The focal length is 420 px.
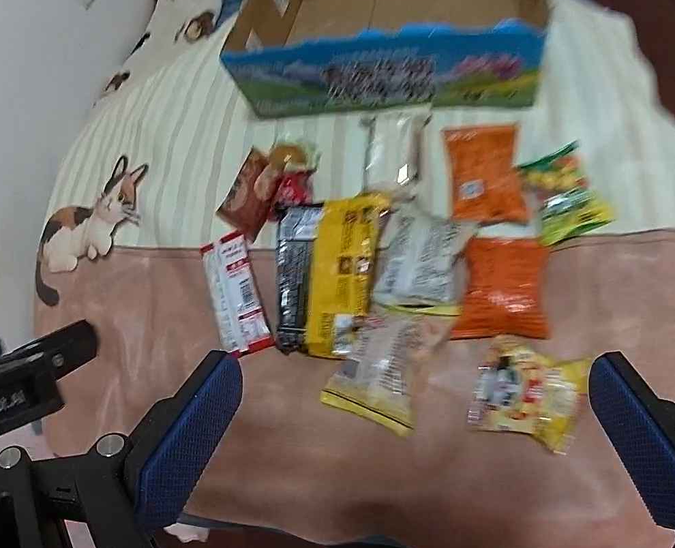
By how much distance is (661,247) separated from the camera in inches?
11.62

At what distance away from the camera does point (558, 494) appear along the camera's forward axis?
0.257m

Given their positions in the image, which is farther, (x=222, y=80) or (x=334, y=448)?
(x=222, y=80)

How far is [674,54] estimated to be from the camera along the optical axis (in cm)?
102.6

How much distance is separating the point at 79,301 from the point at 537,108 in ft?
2.092

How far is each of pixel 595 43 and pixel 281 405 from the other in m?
0.552

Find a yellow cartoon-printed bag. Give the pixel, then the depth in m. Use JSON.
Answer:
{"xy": [523, 395], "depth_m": 0.298}

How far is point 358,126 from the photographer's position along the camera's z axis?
1.452 ft

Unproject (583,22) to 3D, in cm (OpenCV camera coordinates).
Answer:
(32.2, -33.9, 42.5)

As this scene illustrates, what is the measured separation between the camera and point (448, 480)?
29.2cm

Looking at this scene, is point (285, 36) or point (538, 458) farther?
point (285, 36)

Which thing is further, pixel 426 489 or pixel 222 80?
pixel 222 80

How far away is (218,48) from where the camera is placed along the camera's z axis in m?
0.580

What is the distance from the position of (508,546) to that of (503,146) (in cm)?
36.4

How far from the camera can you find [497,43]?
32.8 centimetres

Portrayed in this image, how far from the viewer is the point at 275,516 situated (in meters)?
0.327

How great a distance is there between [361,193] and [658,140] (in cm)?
31.6

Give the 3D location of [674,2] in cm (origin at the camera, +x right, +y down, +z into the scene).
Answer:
(138.8, -114.6, 107.9)
